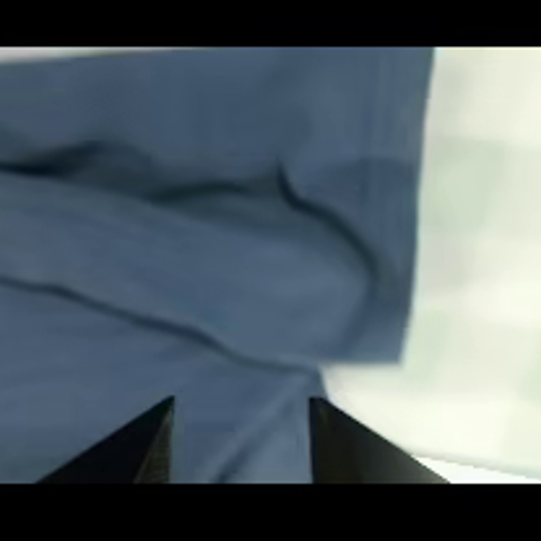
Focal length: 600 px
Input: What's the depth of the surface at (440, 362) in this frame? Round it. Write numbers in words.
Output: eleven inches
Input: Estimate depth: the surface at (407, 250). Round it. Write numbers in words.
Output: ten inches
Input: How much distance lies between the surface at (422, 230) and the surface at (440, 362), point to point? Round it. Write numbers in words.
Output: three inches
